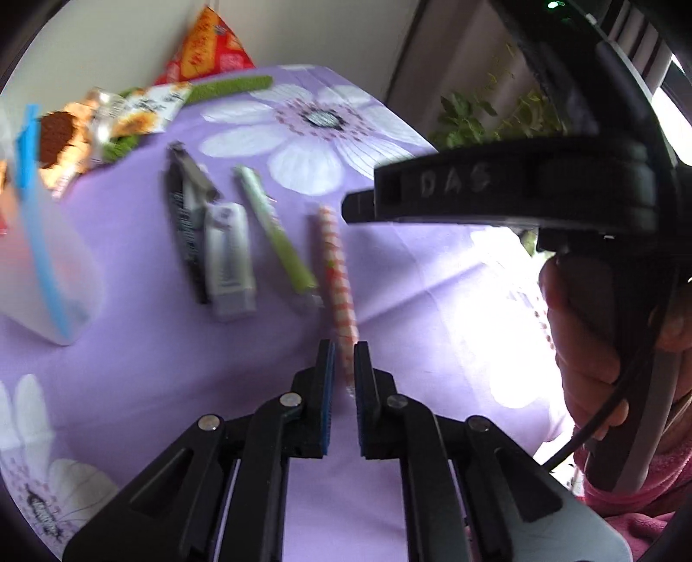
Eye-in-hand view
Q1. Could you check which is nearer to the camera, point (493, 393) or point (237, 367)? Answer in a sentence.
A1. It's point (237, 367).

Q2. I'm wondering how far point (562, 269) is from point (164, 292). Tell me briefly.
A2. 19.8 cm or so.

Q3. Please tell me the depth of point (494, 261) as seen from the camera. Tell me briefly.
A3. Maybe 20.1 cm.

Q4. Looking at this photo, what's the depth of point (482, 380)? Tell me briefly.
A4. 15.0 cm or so.

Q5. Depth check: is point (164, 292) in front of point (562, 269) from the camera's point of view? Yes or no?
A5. No.

